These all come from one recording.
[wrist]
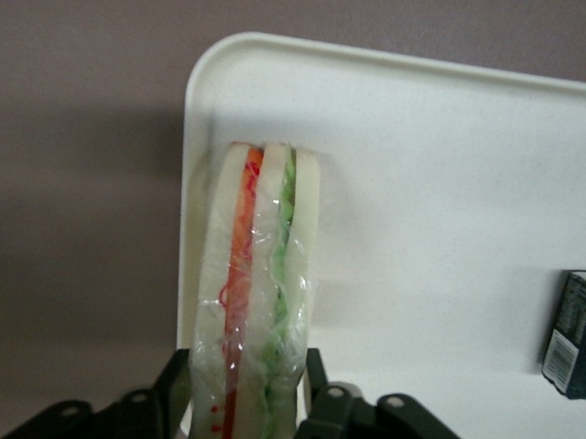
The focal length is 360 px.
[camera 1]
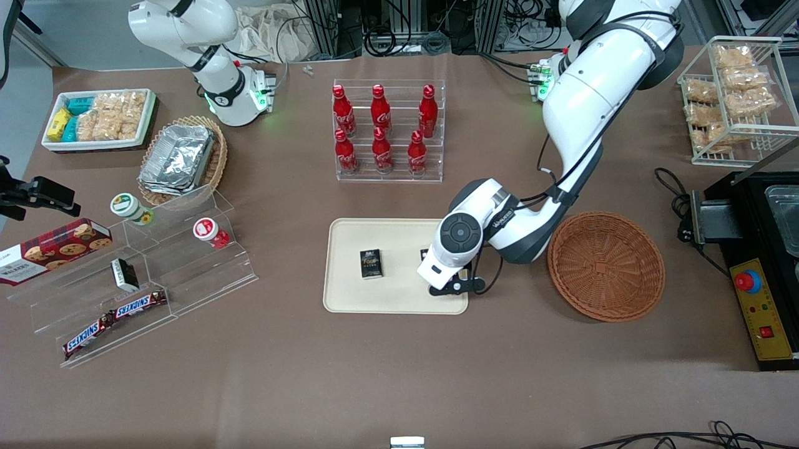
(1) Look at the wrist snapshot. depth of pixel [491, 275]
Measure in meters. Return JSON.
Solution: {"result_m": 0.229}
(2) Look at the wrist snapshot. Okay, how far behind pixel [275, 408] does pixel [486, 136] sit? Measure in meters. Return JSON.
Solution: {"result_m": 0.071}
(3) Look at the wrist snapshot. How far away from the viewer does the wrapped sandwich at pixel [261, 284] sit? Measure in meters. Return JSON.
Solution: {"result_m": 0.138}
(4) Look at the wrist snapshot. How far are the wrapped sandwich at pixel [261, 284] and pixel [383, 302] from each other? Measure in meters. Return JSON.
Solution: {"result_m": 0.121}
